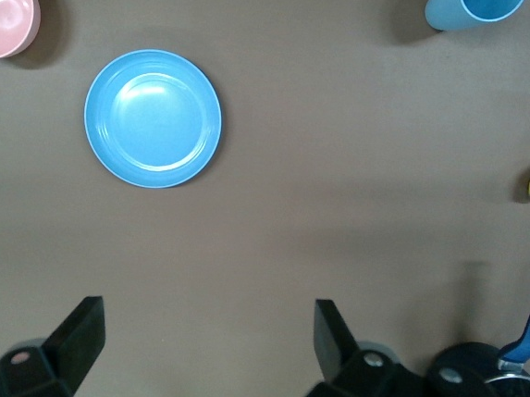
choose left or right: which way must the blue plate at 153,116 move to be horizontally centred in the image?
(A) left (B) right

B

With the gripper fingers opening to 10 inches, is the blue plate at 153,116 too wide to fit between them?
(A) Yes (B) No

B

